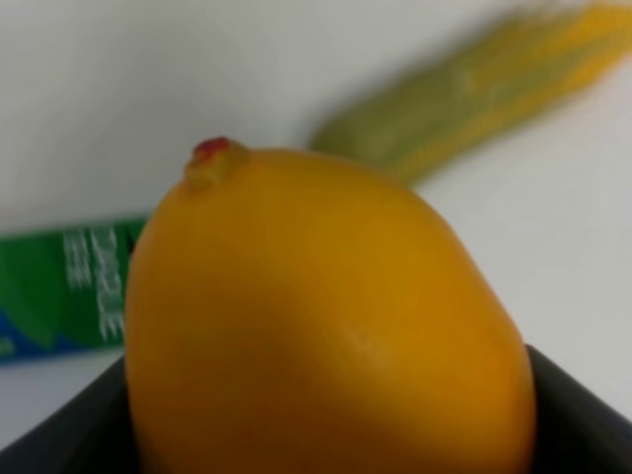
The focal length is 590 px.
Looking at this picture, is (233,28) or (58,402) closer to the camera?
(58,402)

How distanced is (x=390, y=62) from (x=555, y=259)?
0.133 metres

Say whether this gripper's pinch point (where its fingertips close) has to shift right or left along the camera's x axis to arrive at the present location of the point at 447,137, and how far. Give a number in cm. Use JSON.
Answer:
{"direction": "right", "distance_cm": 5.6}

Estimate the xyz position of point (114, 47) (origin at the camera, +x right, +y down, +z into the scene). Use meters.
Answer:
(-0.108, -0.104, 0.324)

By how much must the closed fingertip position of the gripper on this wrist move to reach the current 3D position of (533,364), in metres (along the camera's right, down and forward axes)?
(0.039, -0.006, 0.000)

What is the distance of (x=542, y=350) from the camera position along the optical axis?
0.984 ft

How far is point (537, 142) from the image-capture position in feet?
1.038

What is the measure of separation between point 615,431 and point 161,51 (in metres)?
0.296

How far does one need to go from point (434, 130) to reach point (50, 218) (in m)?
0.197

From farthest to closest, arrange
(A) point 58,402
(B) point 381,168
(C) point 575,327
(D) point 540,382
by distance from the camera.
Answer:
(C) point 575,327, (B) point 381,168, (D) point 540,382, (A) point 58,402

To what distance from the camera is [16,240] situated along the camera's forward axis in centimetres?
26.8

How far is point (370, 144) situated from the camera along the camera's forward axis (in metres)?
0.265

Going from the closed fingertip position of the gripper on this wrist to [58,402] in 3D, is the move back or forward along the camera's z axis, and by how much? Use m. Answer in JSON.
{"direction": "back", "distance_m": 0.026}

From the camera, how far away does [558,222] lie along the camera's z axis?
31.0 cm

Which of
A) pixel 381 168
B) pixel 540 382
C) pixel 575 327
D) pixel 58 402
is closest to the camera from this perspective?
pixel 58 402

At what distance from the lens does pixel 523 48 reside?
0.275 meters

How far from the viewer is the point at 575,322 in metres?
0.302

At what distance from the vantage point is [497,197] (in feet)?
1.025

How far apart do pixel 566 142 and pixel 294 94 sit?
0.146 meters

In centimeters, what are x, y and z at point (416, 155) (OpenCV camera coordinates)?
(4.6, -3.9, 27.0)

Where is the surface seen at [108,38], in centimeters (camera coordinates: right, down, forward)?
(-11.1, -11.0, 32.5)

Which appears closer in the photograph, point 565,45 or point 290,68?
point 565,45

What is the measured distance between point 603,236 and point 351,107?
0.147 m

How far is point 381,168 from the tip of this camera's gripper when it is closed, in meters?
0.162

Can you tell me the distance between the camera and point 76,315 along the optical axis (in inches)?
10.39

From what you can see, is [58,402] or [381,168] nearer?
[58,402]

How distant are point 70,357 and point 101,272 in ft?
0.129
